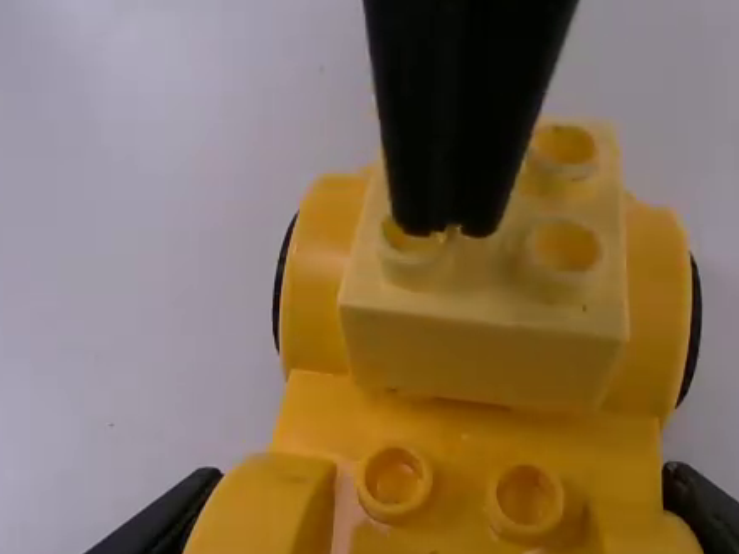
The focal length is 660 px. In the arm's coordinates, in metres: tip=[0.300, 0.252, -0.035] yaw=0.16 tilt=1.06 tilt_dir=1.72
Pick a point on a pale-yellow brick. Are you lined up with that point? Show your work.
Pale-yellow brick: pixel (485, 352)
Going straight down, the gripper lands at: (441, 504)
Gap right in the image ≈ 0.006 m
Gap up in the image ≈ 0.009 m
Image right, in the arm's axes = (cos(yaw), sin(yaw)) = (cos(0.16), sin(0.16)) = (0.987, 0.159)
Image up, in the arm's axes = (-sin(yaw), cos(yaw)) = (-0.159, 0.987)
Move = gap right × image right + gap up × image up = 0.006 × (0.987, 0.159) + 0.009 × (-0.159, 0.987) = (0.004, 0.010) m
Goal = tip + move = (0.300, 0.252) + (0.004, 0.010) = (0.304, 0.262) m
Distance to move = √(0.004² + 0.010²) = 0.011 m
Lined up (within 0.02 m)? 0.011 < 0.02, so yes
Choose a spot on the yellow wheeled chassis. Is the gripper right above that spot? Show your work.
Yellow wheeled chassis: pixel (460, 431)
Going straight down, the gripper lands at: (441, 504)
Gap right in the image ≈ 0.003 m
Gap up in the image ≈ 0.006 m
Image right, in the arm's axes = (cos(yaw), sin(yaw)) = (cos(0.16), sin(0.16)) = (0.987, 0.159)
Image up, in the arm's axes = (-sin(yaw), cos(yaw)) = (-0.159, 0.987)
Move = gap right × image right + gap up × image up = 0.003 × (0.987, 0.159) + 0.006 × (-0.159, 0.987) = (0.002, 0.006) m
Goal = tip + move = (0.300, 0.252) + (0.002, 0.006) = (0.302, 0.258) m
Distance to move = √(0.002² + 0.006²) = 0.006 m
Lined up (within 0.02 m)? 0.006 < 0.02, so yes
